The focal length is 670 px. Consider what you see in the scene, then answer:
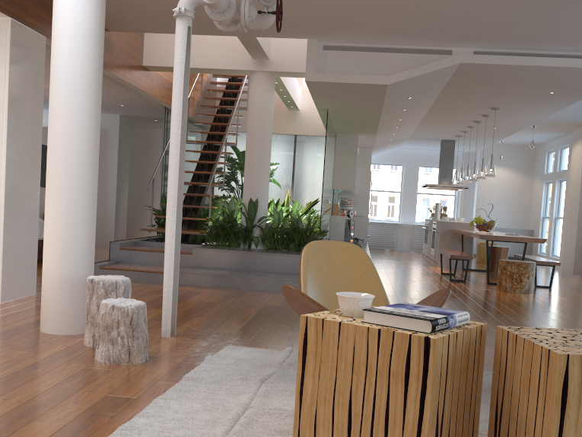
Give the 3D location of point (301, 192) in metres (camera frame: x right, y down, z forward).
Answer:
(0.20, -0.49, 12.79)

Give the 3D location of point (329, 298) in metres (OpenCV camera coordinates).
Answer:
(0.22, 0.46, 3.82)

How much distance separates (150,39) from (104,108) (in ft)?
9.88

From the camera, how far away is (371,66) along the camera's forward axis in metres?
7.31

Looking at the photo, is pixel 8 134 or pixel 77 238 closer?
pixel 77 238

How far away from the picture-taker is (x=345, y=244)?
13.2 feet

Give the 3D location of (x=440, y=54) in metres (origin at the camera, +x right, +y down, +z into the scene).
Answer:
(1.60, -1.75, 7.28)

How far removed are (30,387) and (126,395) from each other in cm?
47

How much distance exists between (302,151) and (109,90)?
14.4 ft

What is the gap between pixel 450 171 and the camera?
46.7ft

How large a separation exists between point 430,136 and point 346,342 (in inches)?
470

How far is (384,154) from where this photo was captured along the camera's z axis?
17.0m

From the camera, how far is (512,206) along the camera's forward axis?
637 inches

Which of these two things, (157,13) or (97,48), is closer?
(97,48)

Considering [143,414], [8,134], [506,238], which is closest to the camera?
[143,414]

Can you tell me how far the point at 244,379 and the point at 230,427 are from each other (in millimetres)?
801

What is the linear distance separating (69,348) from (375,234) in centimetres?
1352

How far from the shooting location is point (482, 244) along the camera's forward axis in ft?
45.5

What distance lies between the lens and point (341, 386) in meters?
2.42

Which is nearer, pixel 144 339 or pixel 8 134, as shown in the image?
pixel 144 339

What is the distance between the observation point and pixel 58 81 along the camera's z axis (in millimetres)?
4355

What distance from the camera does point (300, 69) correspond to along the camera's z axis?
8.38 metres

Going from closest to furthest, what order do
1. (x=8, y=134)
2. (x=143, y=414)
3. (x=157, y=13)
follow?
(x=143, y=414), (x=8, y=134), (x=157, y=13)
